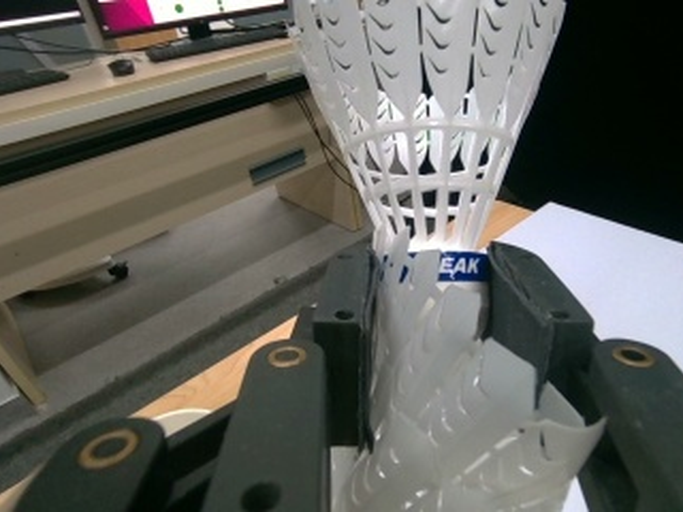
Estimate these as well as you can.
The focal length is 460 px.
Find the distance between the spot at [297, 114] and the camera. (Unit: cm) Format: JSON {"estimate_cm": 153.1}
Find the distance between the spot at [191, 248] and the camera. (Unit: cm) Format: JSON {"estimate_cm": 193.7}
Find the distance between the spot at [632, 131] and the camera. (Unit: cm) Format: JSON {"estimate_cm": 103.0}
Find the distance between the spot at [483, 276] and the camera. (Unit: cm) Format: JSON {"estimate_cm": 9.4}
Find the distance between the spot at [35, 291] and the camera. (Unit: cm) Format: JSON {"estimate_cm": 183.0}
Find the distance between the spot at [50, 158] and the camera. (Unit: cm) Format: JSON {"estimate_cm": 88.4}
Can you tell how far the spot at [336, 24] is from the camera in cm? Format: JSON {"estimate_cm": 8.3}
